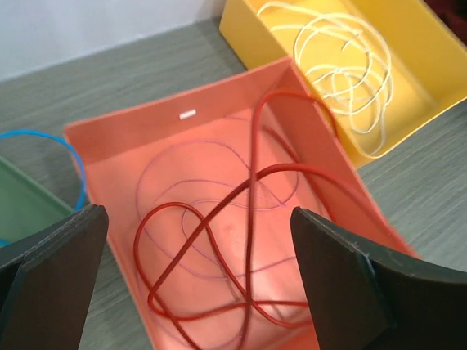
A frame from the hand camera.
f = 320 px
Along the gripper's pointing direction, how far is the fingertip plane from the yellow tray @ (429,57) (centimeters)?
Roughly 22.9cm.
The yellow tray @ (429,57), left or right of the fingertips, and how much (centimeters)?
Roughly 24.4cm right.
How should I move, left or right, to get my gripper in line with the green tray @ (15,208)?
Confirmed: left.
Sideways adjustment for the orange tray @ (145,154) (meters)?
From here, 0.047m left.
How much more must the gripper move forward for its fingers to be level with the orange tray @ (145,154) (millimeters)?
108mm from the fingertips.
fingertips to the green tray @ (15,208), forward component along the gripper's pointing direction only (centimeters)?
Roughly 5.2cm ahead of the tips.
